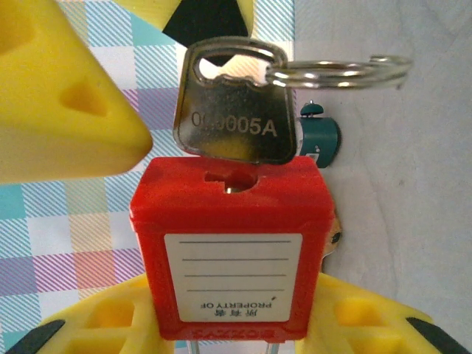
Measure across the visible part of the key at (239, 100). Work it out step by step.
Physical size ≈ 2.6 cm
Opposite edges: (231, 159), (249, 38)
Apparent size = √((249 − 231)² + (159 − 38)²) = 122 px
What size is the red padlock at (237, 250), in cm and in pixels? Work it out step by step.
Physical size ≈ 3.6 cm
Opposite edges: (141, 250), (322, 250)
Apparent size = 322 − 141 = 181 px
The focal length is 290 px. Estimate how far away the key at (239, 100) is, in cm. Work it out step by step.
Depth = focal length × physical size ÷ apparent size = 290 × 2.6 ÷ 122 = 6.2 cm
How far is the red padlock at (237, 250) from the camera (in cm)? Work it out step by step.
Depth = focal length × physical size ÷ apparent size = 290 × 3.6 ÷ 181 = 5.8 cm
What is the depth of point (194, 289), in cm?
6.3
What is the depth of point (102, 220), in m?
0.645
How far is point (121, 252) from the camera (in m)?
0.661
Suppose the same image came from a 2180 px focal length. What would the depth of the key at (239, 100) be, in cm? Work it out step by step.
Depth = focal length × physical size ÷ apparent size = 2180 × 2.6 ÷ 122 = 46.5 cm
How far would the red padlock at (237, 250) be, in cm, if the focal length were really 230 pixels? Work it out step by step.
Depth = focal length × physical size ÷ apparent size = 230 × 3.6 ÷ 181 = 4.6 cm
